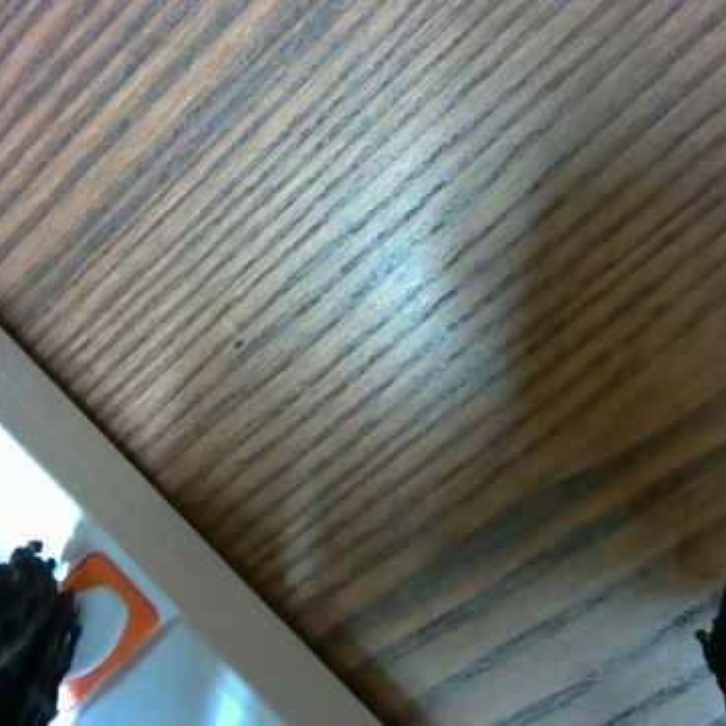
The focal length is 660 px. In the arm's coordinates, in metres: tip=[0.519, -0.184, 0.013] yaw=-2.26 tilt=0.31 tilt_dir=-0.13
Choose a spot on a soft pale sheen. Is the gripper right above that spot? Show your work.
Soft pale sheen: pixel (410, 240)
Where the gripper would land: (422, 541)
Error right in the image ≈ -0.002 m
Error up in the image ≈ 0.051 m
Image right, in the arm's axes = (cos(yaw), sin(yaw)) = (cos(-2.26), sin(-2.26)) = (-0.636, -0.772)
Image up, in the arm's axes = (-sin(yaw), cos(yaw)) = (0.772, -0.636)
Move = error right × image right + error up × image up = -0.002 × (-0.636, -0.772) + 0.051 × (0.772, -0.636) = (0.041, -0.031) m
Target = tip + move = (0.519, -0.184) + (0.041, -0.031) = (0.560, -0.215) m
Length of the move = √(0.041² + (-0.031)²) = 0.051 m
Lined up (within 0.02 m)? 0.051 ≥ 0.02, so no
